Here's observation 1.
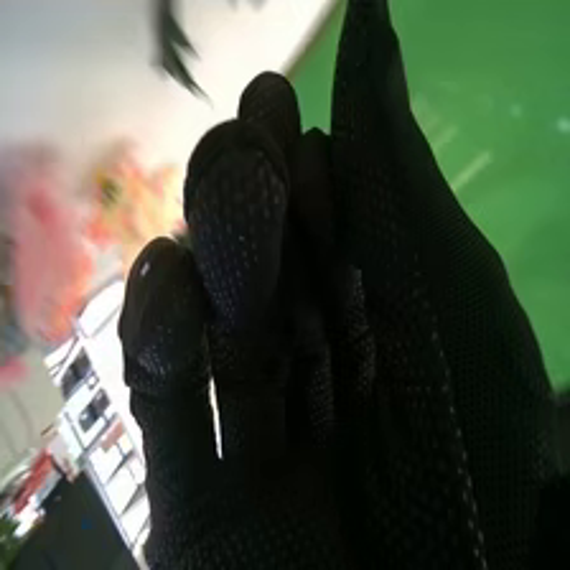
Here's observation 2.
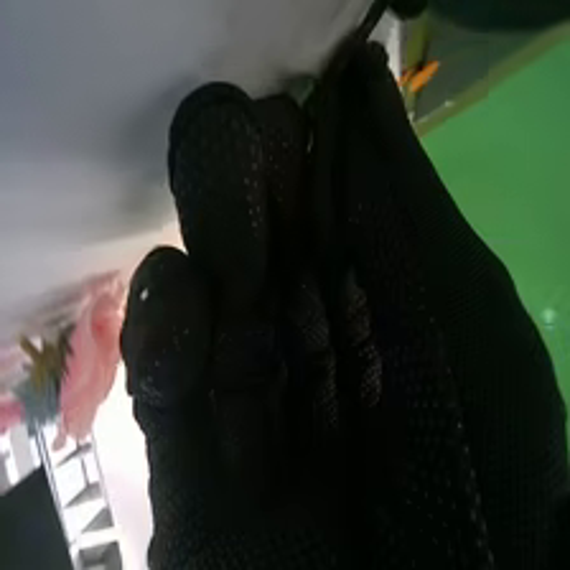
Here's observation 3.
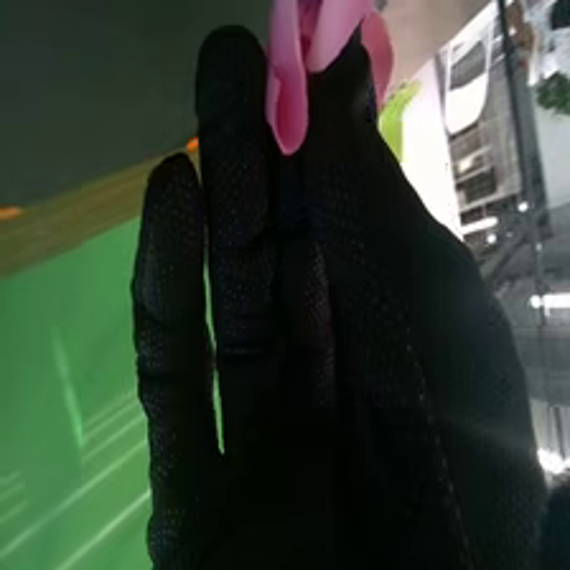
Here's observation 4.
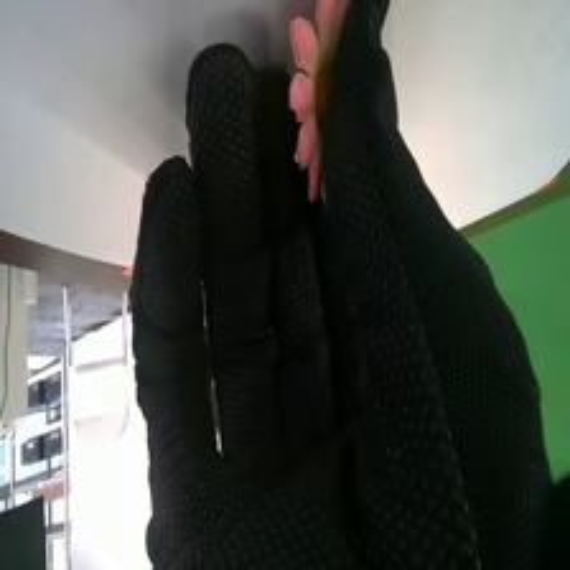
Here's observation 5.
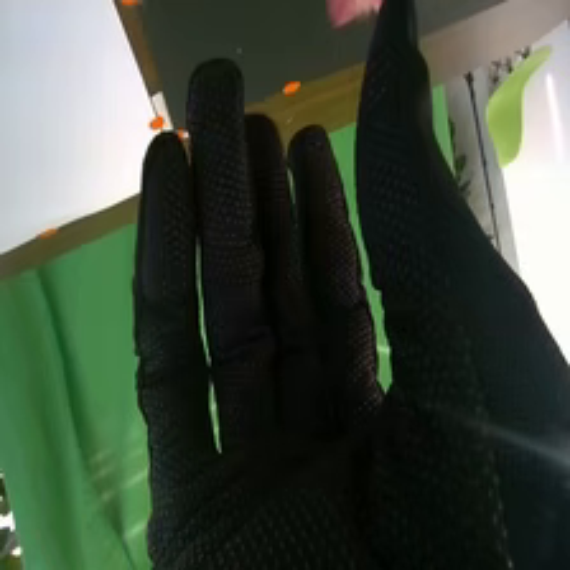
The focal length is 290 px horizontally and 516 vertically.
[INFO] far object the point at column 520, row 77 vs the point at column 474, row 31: the point at column 520, row 77
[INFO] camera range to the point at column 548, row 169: 235.8 cm
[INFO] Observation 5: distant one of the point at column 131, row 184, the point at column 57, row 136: the point at column 131, row 184
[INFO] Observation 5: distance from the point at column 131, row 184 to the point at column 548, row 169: 313.7 cm
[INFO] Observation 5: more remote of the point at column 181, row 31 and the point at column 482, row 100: the point at column 482, row 100
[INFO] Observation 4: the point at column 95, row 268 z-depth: 16.6 cm
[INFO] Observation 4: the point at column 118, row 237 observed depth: 15.6 cm
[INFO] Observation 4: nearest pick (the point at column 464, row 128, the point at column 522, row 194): the point at column 464, row 128
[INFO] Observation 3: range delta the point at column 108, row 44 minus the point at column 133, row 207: -16.3 cm
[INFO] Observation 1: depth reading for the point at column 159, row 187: 23.1 cm
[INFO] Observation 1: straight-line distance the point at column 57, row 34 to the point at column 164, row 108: 8.3 cm
